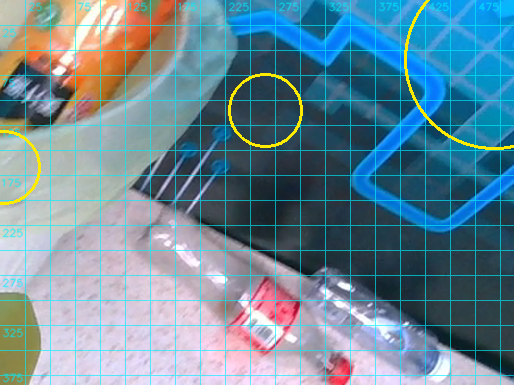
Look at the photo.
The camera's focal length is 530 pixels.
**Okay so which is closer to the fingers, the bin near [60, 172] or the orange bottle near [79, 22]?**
bin

